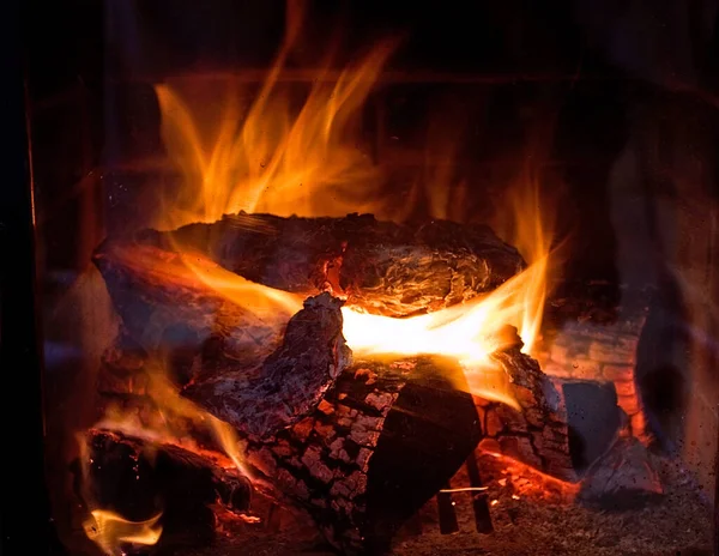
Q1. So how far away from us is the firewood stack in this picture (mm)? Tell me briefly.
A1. About 842 mm from the camera.

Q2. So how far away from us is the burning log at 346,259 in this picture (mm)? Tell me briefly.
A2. About 897 mm from the camera.

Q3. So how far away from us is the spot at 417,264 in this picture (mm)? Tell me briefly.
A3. About 887 mm from the camera.

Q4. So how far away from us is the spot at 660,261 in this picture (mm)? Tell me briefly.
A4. About 971 mm from the camera.

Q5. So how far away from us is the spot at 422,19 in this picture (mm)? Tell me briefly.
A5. About 949 mm from the camera.

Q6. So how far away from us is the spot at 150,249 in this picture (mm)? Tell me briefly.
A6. About 944 mm from the camera.

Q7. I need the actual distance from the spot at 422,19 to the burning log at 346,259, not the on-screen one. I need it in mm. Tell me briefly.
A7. 198 mm

